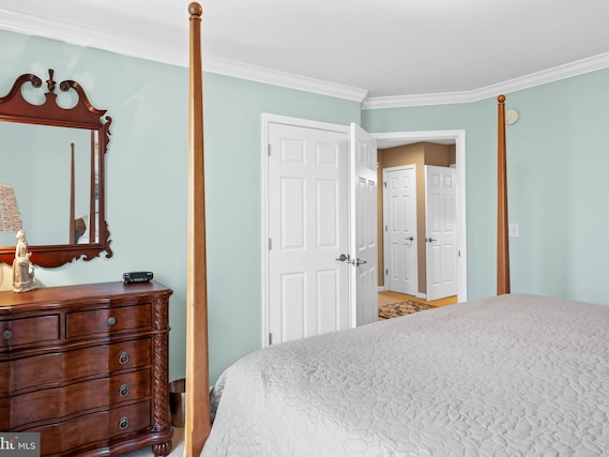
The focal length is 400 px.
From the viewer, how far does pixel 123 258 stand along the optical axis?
2.54 metres

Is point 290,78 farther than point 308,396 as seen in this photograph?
Yes

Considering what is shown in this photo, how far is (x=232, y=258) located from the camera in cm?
295

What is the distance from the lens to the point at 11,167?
2.22 m

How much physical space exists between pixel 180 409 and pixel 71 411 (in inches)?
28.7

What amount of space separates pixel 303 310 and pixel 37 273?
1.81m

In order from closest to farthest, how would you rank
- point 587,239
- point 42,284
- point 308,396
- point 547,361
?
point 308,396 < point 547,361 < point 42,284 < point 587,239

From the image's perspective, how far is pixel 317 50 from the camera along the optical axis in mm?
2704

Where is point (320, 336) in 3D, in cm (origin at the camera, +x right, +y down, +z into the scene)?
(6, 40, 149)

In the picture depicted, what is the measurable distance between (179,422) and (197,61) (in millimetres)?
2162

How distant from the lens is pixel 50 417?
1895mm

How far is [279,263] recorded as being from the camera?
10.2 ft

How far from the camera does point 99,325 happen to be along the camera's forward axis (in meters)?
2.00

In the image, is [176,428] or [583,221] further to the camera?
[583,221]

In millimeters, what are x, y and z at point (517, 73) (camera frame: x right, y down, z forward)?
(1689, -1230, 3164)

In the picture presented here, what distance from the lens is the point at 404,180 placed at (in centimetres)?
629

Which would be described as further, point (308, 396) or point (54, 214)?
point (54, 214)

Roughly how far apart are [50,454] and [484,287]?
334 cm

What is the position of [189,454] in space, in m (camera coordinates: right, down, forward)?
(-0.37, 0.73, 1.29)

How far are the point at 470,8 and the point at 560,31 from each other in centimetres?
73

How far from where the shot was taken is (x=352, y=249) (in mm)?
2997

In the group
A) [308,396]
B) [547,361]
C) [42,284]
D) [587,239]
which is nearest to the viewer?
[308,396]

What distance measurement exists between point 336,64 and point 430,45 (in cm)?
67
